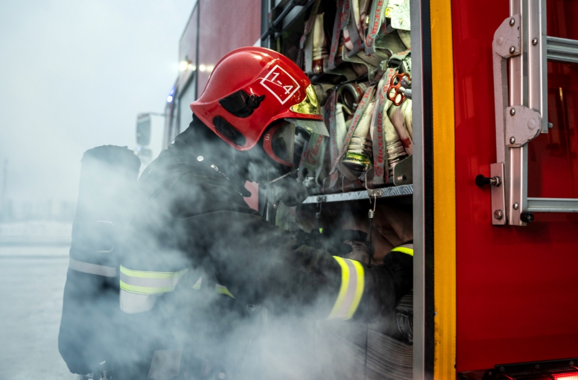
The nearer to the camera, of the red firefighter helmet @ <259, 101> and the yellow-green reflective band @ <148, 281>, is the yellow-green reflective band.
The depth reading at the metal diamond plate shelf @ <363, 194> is 4.4 feet.
